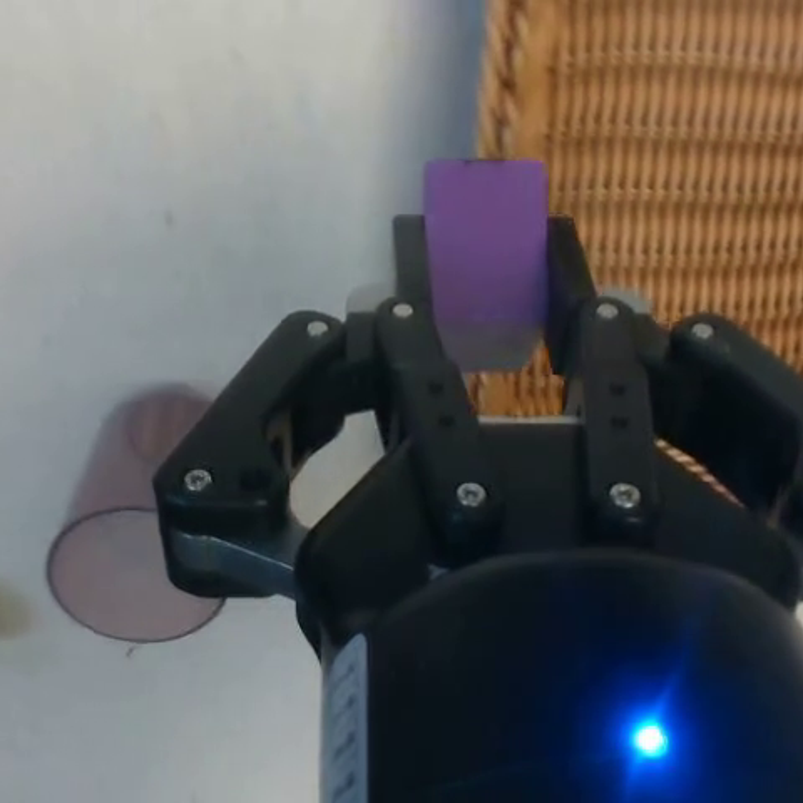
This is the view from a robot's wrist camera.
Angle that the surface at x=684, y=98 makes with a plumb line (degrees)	82
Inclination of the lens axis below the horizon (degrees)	57
